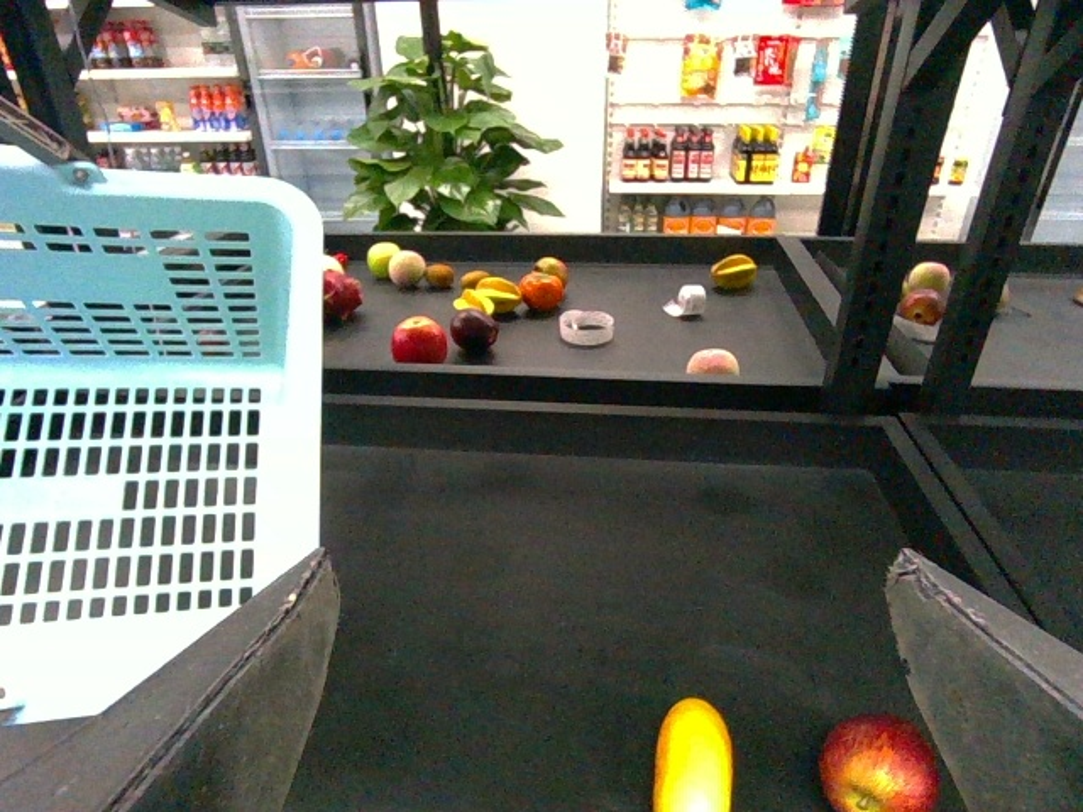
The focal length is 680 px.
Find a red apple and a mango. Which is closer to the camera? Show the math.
Red apple: at (418, 339), depth ~ 106.8 cm
Mango: at (692, 758), depth ~ 47.8 cm
Depths: 47.8 < 106.8
Closer: mango
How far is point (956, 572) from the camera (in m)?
0.661
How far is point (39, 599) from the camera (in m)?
0.433
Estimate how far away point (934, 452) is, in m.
0.802
